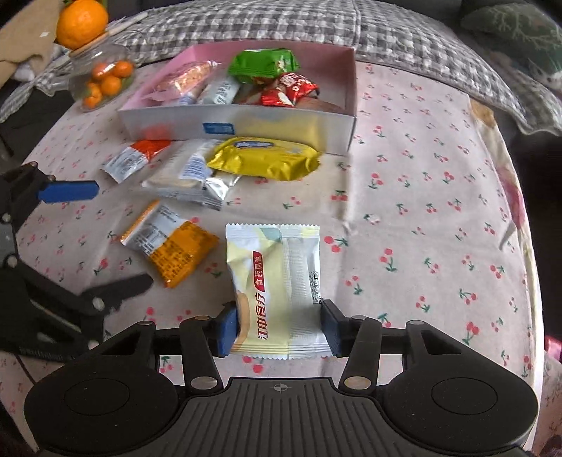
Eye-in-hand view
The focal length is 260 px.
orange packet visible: Yep.
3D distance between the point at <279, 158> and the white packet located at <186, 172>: 6.9 cm.
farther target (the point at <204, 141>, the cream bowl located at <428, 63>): Not in this picture.
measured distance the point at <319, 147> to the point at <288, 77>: 9.3 cm.
